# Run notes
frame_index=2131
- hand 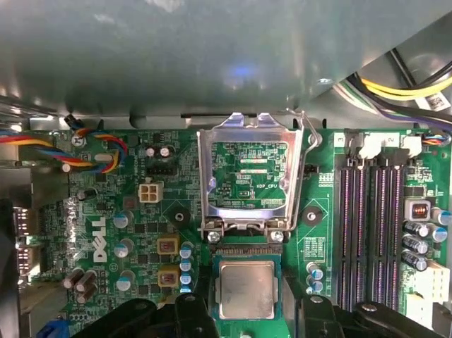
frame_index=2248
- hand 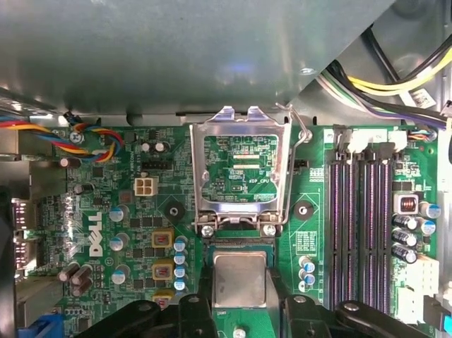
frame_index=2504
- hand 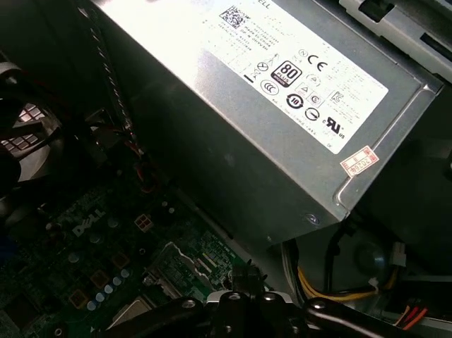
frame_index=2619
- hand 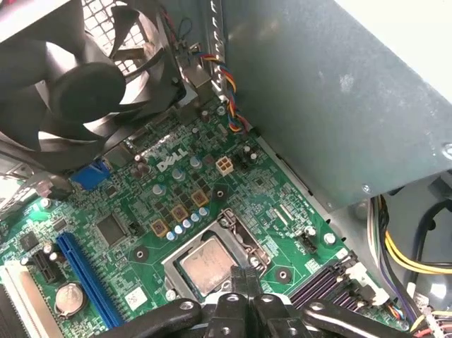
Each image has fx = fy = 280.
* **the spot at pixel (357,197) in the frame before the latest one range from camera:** 97 millimetres
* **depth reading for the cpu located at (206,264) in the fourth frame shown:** 199 millimetres
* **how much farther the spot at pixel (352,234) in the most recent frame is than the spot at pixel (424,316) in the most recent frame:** 52 millimetres
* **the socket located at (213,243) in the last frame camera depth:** 202 millimetres
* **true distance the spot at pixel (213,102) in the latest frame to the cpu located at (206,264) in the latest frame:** 130 millimetres
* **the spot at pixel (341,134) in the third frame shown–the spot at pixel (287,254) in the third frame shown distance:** 135 millimetres
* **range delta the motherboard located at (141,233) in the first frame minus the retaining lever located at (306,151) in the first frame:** 24 millimetres
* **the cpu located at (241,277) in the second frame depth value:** 156 millimetres
